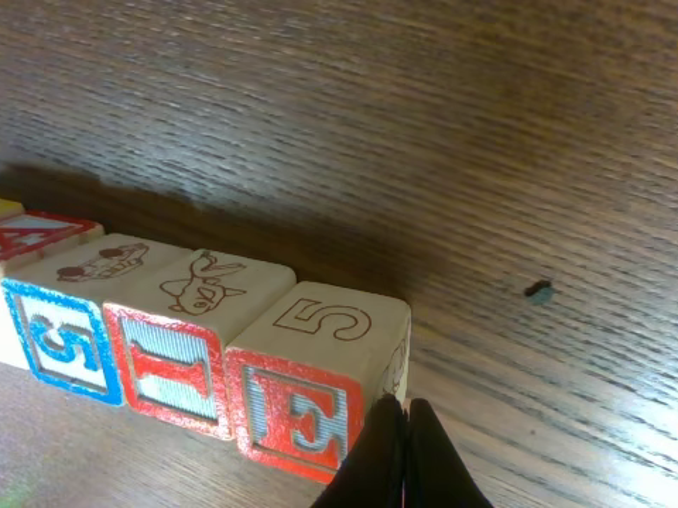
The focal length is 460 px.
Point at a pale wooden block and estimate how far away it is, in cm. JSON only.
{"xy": [187, 309], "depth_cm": 9.7}
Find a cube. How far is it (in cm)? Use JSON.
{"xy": [318, 357], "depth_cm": 8.9}
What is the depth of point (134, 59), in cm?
10.7
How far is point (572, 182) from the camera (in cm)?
8.8
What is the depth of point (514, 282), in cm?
9.9
